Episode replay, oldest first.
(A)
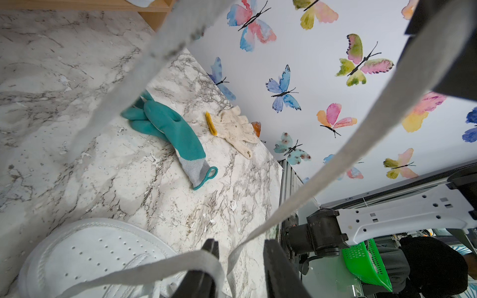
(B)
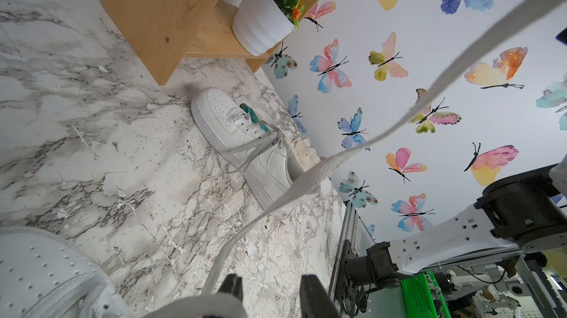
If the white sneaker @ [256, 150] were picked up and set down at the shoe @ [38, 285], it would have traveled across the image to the left.
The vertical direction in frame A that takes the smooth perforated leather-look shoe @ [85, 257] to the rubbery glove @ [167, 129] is up.
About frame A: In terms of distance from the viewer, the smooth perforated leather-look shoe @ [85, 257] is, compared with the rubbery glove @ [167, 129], closer.
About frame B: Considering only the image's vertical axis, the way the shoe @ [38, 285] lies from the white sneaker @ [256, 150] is down.
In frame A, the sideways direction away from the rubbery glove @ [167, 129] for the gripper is right.
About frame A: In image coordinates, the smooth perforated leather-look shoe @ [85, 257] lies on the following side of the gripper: left.
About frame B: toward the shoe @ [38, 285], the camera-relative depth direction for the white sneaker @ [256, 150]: closer
